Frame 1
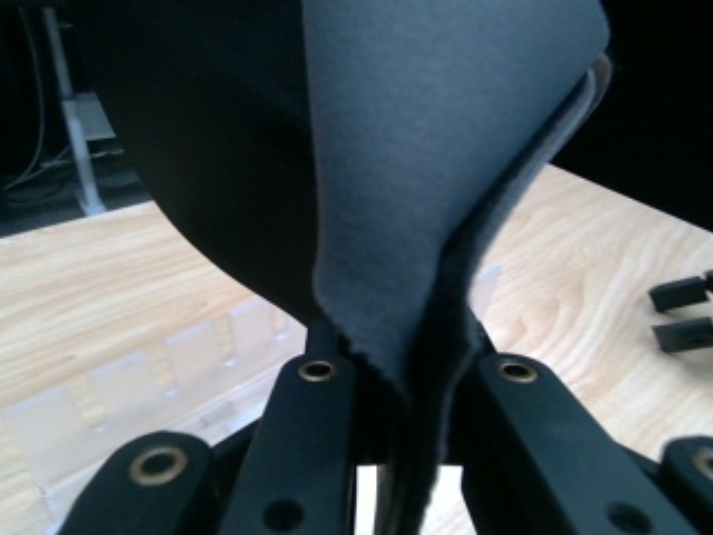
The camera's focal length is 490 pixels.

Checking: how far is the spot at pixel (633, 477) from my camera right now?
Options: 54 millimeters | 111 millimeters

54 millimeters

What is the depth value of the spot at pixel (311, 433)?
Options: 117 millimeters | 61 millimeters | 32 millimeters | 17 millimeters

61 millimeters

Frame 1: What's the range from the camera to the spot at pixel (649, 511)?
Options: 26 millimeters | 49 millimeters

49 millimeters

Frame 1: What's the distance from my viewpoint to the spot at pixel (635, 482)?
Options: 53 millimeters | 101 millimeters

53 millimeters

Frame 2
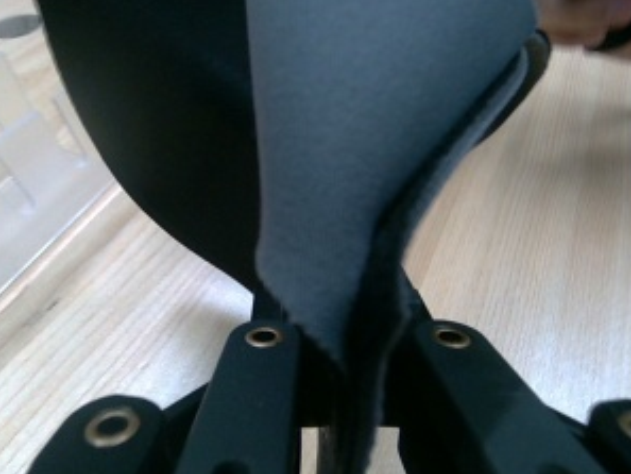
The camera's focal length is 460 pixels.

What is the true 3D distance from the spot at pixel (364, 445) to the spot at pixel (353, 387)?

10 millimeters

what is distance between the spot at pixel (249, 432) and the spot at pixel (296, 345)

20 millimeters

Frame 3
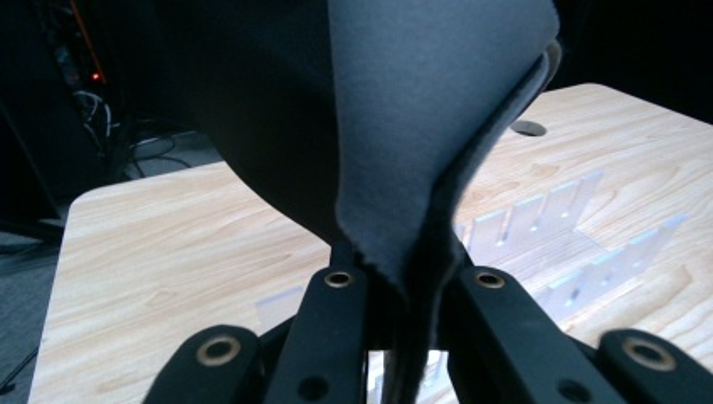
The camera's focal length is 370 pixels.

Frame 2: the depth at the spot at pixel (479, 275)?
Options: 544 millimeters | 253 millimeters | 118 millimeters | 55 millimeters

253 millimeters

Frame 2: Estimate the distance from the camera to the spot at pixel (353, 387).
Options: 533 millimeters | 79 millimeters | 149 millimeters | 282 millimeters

79 millimeters

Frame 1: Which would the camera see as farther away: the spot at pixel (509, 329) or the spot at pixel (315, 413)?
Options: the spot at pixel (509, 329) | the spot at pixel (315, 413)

the spot at pixel (509, 329)

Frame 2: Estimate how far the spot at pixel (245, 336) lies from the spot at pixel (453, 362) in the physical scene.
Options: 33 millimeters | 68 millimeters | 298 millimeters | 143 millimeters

33 millimeters

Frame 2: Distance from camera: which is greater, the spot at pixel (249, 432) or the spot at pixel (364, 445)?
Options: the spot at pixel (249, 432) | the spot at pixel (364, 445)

the spot at pixel (364, 445)

